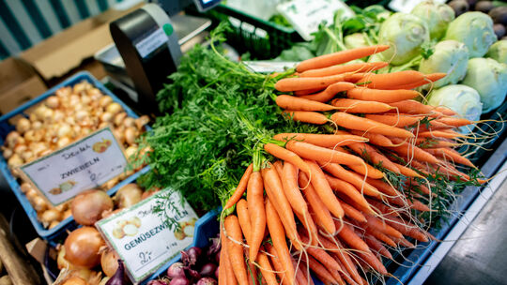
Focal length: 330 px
Input: the small round onion at pixel (84, 247) broader than 14 centimetres
(yes/no)
Output: No
Input: What does the price tag at pixel (77, 167) measure lengthwise in cm?
Output: 19.5 centimetres
Input: Grasp planning: width of the carrot at pixel (339, 57) in cm?
Output: 2.3 centimetres
Input: Give me the longest visible dimension of the carrot at pixel (339, 57). Use cm.
Output: 18.5 centimetres
